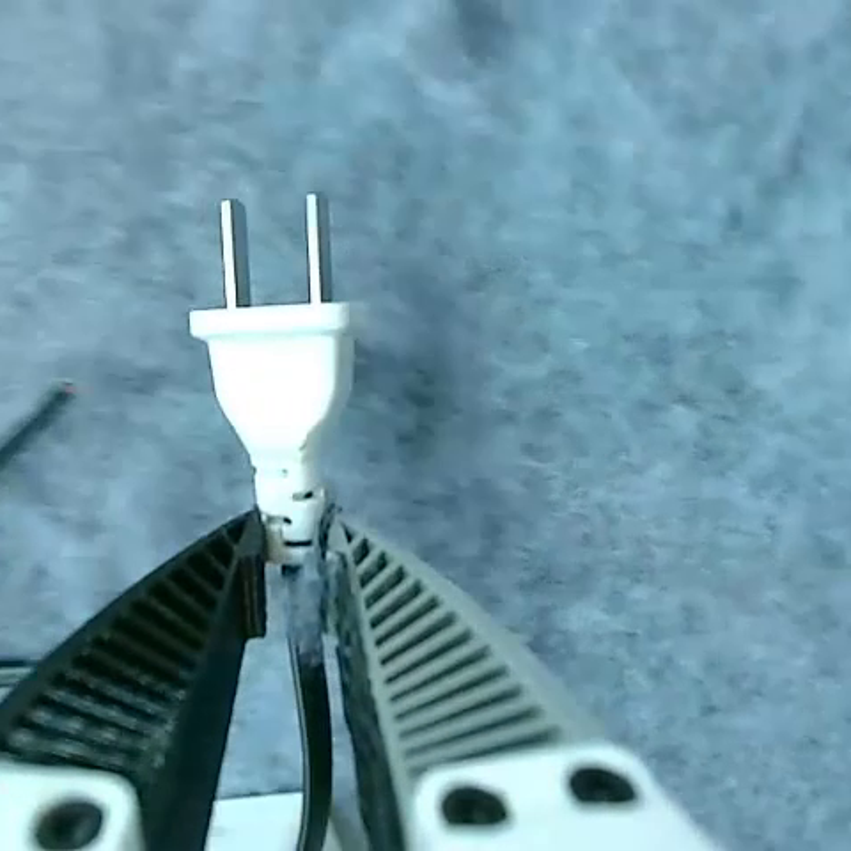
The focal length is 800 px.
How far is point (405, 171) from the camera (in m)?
0.122
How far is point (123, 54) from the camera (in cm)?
12.2
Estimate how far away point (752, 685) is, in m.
0.141
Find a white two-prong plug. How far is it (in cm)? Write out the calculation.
Location: (279, 355)
Opposite edges: (214, 385), (352, 374)
Apparent size = √((352 - 214)² + (385 - 374)²) = 138 px
Actual size ≈ 1.9 cm
Distance from the camera = focal length · actual size / apparent size = 800 · 1.9 / 138 = 11.0 cm
